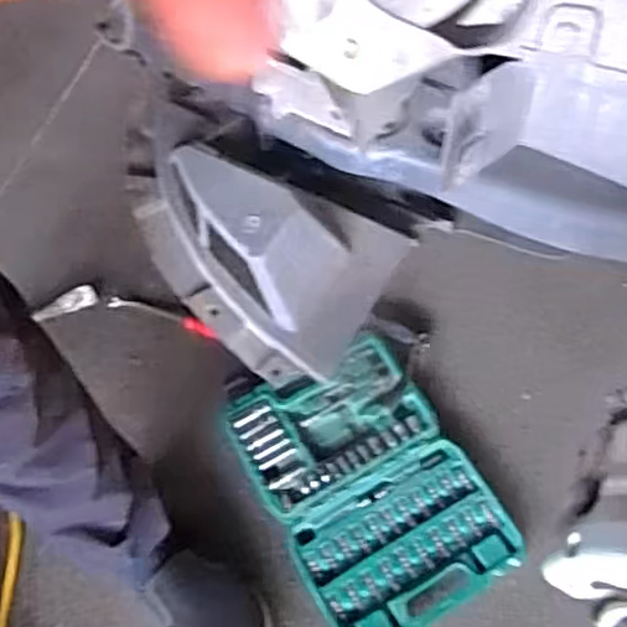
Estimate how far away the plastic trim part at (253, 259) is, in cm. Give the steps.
Edge pixels: (127, 135), (388, 283)
Actual size ~ 30.7 cm
Apparent size = sqrt((388 - 127)**2 + (283 - 135)**2) = 300 px
Focal length ~ 770 px
Distance = focal length * actual size / apparent size = 770 * 30.7 / 300 = 78.8 cm
